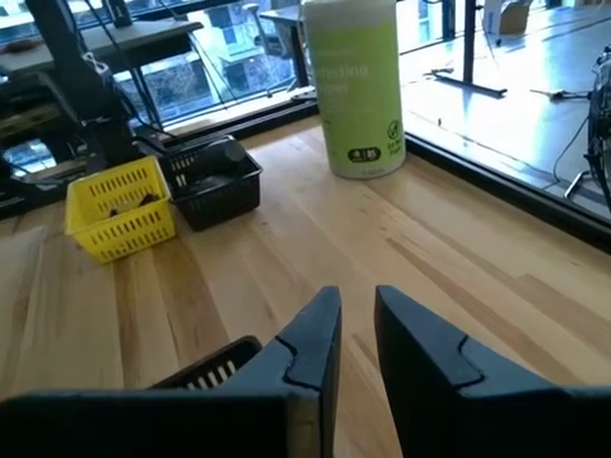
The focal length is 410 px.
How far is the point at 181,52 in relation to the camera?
1.141 meters

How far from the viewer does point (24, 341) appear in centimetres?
39.8

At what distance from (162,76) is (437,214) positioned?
334.2cm

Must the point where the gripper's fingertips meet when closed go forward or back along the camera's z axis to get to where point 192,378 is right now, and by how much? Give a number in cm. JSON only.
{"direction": "forward", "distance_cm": 15.5}

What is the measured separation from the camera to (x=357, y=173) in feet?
1.738

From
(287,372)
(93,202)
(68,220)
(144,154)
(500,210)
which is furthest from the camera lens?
(144,154)

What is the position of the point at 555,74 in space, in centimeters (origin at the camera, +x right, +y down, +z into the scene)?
(190.0, -117.6, 301.7)

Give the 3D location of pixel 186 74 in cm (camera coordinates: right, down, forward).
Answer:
(-95.3, -124.4, 334.2)

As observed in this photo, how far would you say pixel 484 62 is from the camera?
11.591 ft

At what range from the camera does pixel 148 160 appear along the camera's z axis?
22.38 inches

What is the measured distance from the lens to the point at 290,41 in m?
2.546

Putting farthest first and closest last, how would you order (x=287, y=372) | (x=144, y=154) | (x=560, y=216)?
1. (x=144, y=154)
2. (x=560, y=216)
3. (x=287, y=372)

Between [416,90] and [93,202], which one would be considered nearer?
[93,202]

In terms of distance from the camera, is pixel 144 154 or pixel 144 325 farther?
pixel 144 154

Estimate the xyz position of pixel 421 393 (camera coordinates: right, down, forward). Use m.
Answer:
(0.020, 0.029, 0.070)

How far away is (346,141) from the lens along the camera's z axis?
50.9 cm

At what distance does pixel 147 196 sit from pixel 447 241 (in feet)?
1.309

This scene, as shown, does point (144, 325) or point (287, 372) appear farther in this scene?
point (144, 325)

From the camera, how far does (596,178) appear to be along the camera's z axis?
1509 millimetres

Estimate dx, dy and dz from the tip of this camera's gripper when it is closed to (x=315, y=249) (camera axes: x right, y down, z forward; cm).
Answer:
(-0.5, 0.3, 32.3)

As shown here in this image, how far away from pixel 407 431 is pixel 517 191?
0.410 m

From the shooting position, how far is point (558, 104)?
2.585 m

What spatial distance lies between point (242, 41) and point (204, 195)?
325.6 cm

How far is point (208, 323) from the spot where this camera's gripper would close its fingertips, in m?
0.289

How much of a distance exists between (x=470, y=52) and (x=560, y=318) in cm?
331.7

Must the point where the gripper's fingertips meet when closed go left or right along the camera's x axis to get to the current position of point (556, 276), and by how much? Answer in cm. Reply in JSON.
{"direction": "right", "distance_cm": 19.6}

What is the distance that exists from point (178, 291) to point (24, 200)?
392 millimetres
